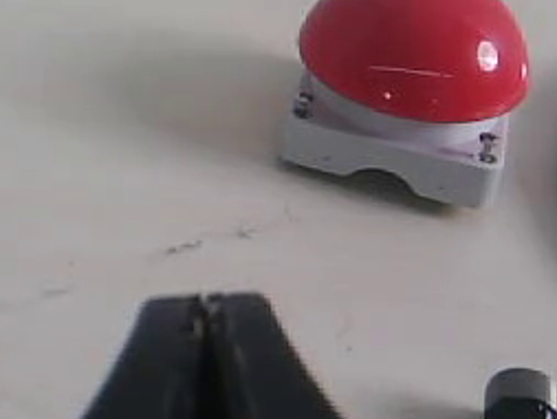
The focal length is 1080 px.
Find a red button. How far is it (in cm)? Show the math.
Location: (410, 40)
Edges: (300, 41), (522, 41)
Apparent span = 522 - 300 = 222 px
Real span ≈ 8.7 cm
Depth = focal length × real span / apparent span = 1080 × 8.7 / 222 = 42.3 cm
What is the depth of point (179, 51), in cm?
49.7
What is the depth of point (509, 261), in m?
0.41
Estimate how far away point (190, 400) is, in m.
0.09
